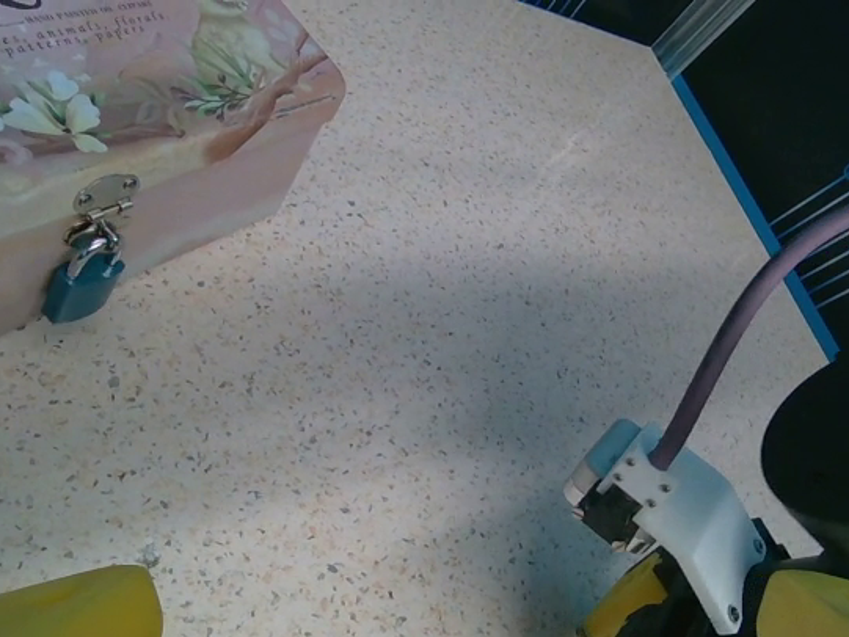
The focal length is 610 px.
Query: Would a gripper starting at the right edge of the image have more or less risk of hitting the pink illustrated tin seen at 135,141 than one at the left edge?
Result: less
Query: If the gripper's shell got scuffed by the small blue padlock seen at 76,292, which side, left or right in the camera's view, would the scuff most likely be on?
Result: left
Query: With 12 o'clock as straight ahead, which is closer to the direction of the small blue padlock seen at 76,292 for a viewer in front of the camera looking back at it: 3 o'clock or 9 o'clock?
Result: 3 o'clock
